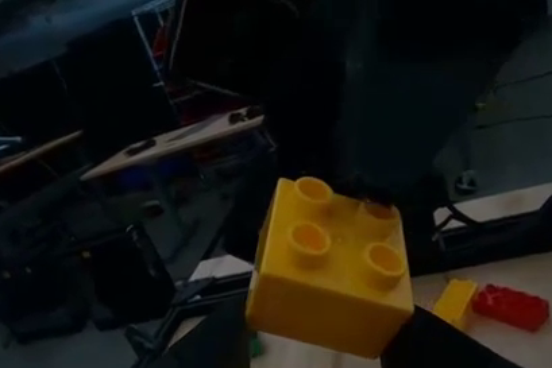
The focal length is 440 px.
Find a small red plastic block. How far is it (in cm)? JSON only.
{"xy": [504, 305], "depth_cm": 44.9}
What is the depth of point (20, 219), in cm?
309.5
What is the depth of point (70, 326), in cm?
267.9
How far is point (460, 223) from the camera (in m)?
0.621
